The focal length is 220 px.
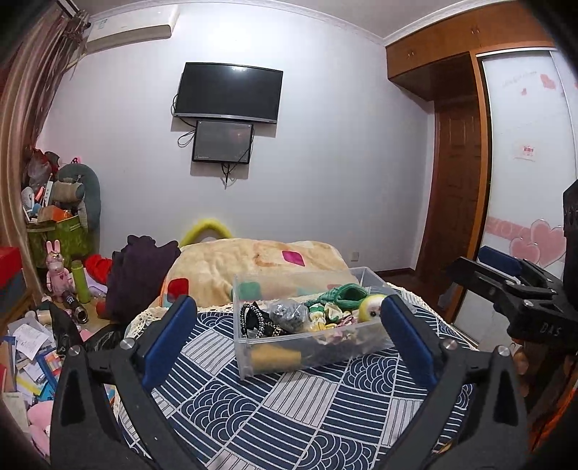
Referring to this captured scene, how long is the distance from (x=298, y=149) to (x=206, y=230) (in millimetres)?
908

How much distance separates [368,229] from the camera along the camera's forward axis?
1.98 m

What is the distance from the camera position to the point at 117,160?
118.3 centimetres

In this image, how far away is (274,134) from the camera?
151.0 cm

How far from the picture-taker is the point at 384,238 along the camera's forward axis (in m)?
2.08

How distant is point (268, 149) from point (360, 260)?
1.31 meters

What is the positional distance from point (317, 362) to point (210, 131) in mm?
1463

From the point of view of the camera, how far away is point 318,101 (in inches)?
60.38

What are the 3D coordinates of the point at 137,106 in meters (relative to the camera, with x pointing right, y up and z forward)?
(-1.105, 0.920, 1.123)

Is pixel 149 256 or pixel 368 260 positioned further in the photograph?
pixel 368 260

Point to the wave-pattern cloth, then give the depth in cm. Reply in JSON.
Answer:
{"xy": [289, 408], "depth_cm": 20.1}

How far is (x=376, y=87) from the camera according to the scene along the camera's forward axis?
1.65 metres

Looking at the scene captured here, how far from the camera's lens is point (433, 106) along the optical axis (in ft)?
5.99

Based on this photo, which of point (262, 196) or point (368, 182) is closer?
point (262, 196)

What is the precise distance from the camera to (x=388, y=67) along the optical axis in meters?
1.61

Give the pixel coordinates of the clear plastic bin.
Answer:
(307, 355)

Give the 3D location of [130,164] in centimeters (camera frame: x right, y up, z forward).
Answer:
(-113.7, 49.6, 123.0)

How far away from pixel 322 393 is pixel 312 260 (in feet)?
2.30

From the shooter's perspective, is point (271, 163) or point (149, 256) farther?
point (271, 163)
